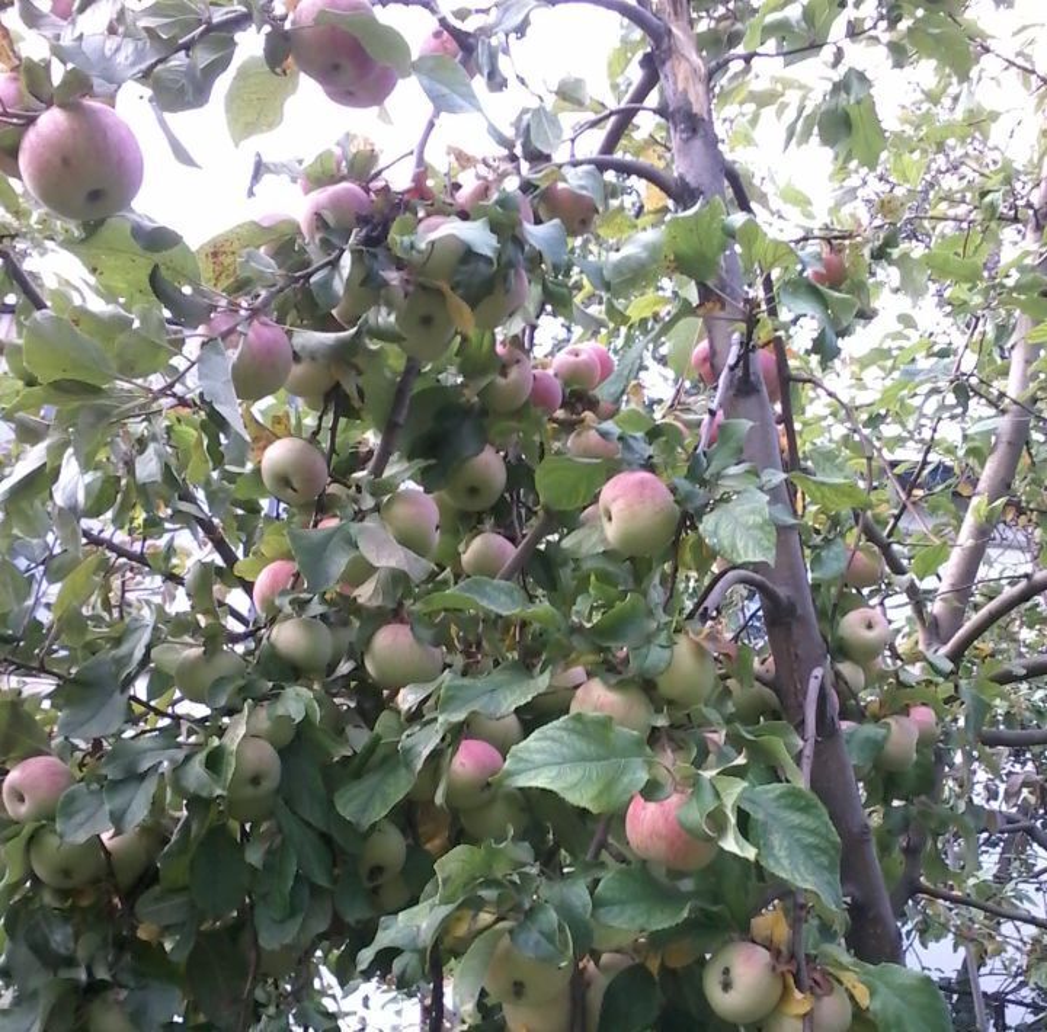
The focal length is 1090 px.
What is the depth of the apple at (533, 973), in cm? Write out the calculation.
Opposite edges: (487, 971), (571, 971)
Real size ~ 5.1 cm
Size in the image = 571 - 487 = 84 px
Distance from the camera = focal length * real size / size in the image = 1090 * 5.1 / 84 = 66.2 cm
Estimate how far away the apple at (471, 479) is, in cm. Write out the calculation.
Opposite edges: (502, 456), (452, 506)
Real size ~ 6.2 cm
Size in the image = sqrt((502 - 452)**2 + (506 - 456)**2) = 71 px
Distance from the camera = focal length * real size / size in the image = 1090 * 6.2 / 71 = 95.2 cm
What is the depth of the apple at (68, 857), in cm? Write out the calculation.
Opposite edges: (28, 859), (106, 860)
Real size ~ 5.7 cm
Size in the image = sqrt((106 - 28)**2 + (860 - 859)**2) = 78 px
Distance from the camera = focal length * real size / size in the image = 1090 * 5.7 / 78 = 79.7 cm
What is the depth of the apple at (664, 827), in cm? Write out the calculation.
Opposite edges: (628, 844), (714, 845)
Real size ~ 5.0 cm
Size in the image = sqrt((714 - 628)**2 + (845 - 844)**2) = 86 px
Distance from the camera = focal length * real size / size in the image = 1090 * 5.0 / 86 = 63.4 cm
